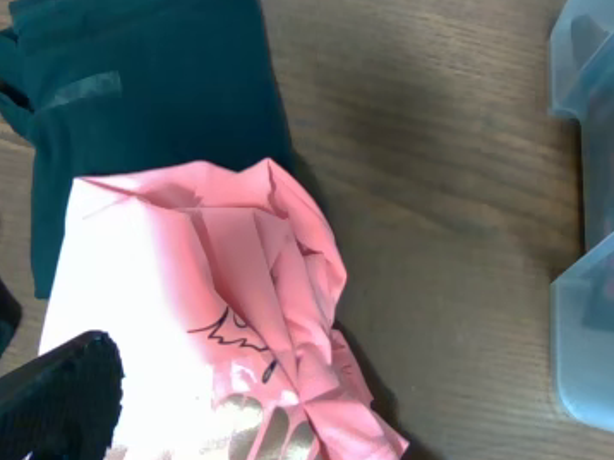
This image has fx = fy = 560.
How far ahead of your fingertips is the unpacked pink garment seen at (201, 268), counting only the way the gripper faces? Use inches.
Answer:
4.0 in
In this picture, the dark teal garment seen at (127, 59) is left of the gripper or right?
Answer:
left
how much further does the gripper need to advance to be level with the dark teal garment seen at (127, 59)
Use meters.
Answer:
0.206 m
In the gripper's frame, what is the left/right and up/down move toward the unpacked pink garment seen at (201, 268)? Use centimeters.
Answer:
6.6 cm left, 5.9 cm down
